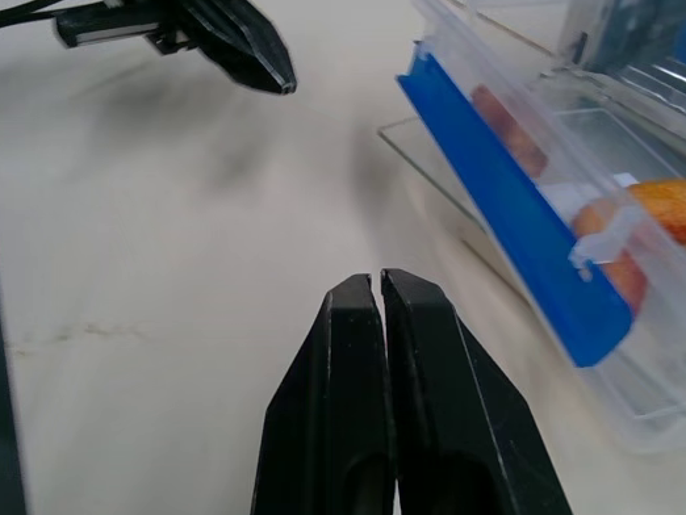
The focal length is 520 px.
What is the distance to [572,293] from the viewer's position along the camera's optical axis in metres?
0.158

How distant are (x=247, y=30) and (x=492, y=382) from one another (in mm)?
224

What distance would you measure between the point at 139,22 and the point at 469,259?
0.640ft

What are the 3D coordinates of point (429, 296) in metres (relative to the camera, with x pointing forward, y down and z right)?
(0.079, 0.006, 0.013)

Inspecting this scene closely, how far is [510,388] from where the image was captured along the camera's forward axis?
6.6 cm

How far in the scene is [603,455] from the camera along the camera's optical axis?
170mm

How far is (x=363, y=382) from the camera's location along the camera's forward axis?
64 mm

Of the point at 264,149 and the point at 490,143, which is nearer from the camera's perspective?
the point at 490,143

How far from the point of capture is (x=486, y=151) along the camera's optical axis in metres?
0.199

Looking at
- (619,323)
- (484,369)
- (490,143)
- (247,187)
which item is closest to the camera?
(484,369)

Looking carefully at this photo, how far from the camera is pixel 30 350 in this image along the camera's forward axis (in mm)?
207

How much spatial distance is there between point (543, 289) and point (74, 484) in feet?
0.544

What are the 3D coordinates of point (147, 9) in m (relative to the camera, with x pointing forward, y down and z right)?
(0.252, -0.121, -0.095)

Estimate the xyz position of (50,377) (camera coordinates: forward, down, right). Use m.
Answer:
(0.199, 0.046, -0.111)

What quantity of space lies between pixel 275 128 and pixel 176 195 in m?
0.075

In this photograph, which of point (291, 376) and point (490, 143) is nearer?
point (291, 376)

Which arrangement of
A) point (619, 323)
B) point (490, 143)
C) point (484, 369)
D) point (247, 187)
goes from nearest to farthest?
point (484, 369), point (619, 323), point (490, 143), point (247, 187)

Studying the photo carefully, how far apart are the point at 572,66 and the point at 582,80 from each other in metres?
0.011

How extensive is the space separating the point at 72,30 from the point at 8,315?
13.0cm

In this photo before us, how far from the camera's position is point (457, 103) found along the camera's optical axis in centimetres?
21.6

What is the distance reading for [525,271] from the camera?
174 mm

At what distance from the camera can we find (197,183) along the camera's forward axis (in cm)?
27.5

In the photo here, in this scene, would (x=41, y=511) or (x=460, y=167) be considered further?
(x=460, y=167)
